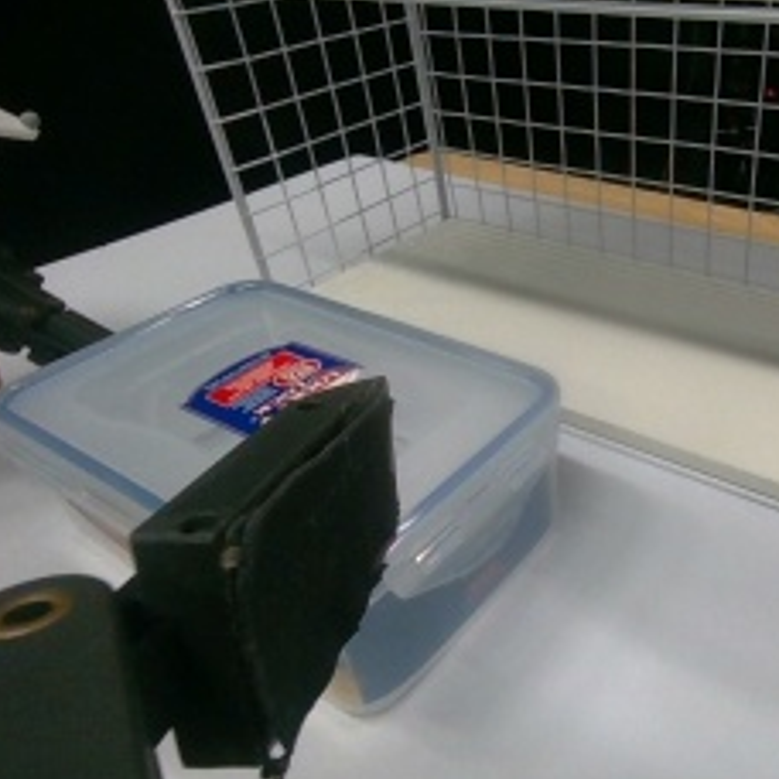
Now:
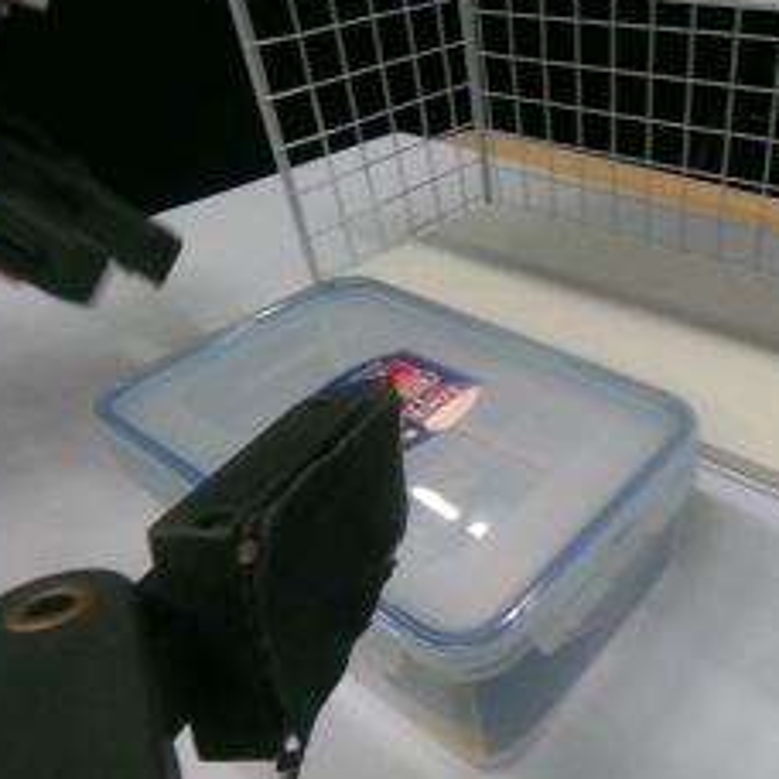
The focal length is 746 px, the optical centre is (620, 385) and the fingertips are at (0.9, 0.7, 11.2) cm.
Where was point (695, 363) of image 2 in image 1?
[641, 365]
